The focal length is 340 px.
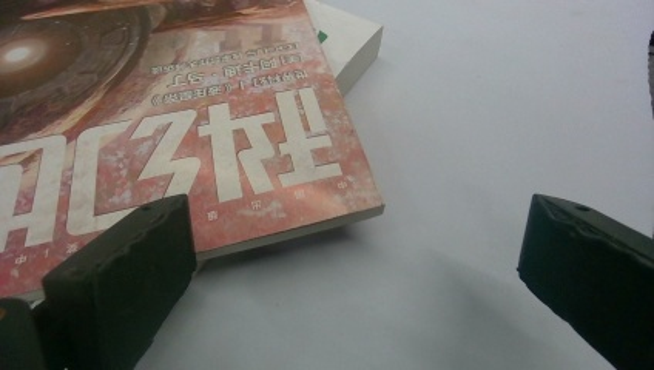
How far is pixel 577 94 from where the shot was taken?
0.517 feet

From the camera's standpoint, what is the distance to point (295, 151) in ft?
0.33

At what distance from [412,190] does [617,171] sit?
8.6cm

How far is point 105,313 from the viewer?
59mm

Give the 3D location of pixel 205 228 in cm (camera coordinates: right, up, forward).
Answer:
(-3.2, -1.2, 8.9)

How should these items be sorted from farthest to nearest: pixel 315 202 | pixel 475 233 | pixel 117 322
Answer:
pixel 475 233 → pixel 315 202 → pixel 117 322

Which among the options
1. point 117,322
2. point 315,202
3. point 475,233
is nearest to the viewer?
point 117,322

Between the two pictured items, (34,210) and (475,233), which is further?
(475,233)

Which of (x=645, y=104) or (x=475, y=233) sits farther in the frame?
(x=645, y=104)

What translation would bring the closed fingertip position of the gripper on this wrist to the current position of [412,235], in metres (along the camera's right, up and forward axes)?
(0.022, -0.012, 0.008)

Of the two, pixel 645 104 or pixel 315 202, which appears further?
pixel 645 104

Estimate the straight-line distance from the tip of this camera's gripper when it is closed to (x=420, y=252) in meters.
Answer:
0.03

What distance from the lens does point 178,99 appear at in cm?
12.0

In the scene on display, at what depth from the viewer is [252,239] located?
0.09m

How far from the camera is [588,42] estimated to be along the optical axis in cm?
17.8

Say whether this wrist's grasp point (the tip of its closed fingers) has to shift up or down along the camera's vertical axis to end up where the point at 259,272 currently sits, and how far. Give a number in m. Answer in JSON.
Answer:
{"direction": "down", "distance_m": 0.023}

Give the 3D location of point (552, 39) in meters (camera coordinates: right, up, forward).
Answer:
(0.121, 0.078, 0.178)

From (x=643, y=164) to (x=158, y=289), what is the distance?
7.18 inches

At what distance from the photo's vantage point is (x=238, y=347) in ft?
0.33

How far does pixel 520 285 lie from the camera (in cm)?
11.1

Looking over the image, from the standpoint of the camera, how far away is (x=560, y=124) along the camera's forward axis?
0.485 feet

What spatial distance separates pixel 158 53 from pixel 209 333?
114mm

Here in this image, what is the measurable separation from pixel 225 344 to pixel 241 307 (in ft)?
0.04

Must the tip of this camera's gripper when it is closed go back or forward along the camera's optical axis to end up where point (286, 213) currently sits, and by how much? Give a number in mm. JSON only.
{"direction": "back", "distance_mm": 21}

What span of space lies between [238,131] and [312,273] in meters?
0.05

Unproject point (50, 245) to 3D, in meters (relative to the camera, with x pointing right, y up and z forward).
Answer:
(-0.074, -0.016, 0.089)
